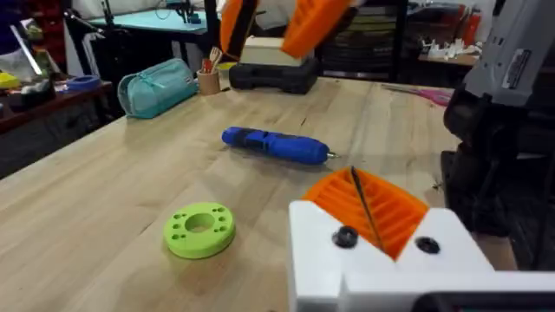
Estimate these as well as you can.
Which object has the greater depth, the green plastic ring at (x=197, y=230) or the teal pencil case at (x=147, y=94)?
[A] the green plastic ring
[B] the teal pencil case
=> [B]
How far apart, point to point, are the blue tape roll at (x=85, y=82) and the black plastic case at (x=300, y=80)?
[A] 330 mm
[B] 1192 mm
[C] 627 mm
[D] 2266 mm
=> [B]
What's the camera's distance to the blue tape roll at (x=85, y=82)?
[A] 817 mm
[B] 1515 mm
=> [B]
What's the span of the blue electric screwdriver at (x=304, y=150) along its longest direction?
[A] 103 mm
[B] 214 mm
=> [B]
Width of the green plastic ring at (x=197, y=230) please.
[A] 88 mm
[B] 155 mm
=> [A]
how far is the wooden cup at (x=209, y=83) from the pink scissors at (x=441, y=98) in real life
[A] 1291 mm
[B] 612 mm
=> [B]
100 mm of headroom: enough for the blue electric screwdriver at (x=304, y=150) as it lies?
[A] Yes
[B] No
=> [A]
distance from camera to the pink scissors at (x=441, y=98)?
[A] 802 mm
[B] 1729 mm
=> [A]
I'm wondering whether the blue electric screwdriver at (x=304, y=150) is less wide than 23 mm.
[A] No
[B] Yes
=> [A]
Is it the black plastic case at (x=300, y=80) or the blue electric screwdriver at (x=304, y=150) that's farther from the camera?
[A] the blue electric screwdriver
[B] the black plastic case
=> [B]
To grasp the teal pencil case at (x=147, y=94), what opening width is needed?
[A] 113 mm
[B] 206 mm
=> [A]
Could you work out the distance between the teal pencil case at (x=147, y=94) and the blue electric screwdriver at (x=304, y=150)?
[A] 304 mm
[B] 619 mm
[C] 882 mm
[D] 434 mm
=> [D]
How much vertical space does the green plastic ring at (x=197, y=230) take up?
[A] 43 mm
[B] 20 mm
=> [B]
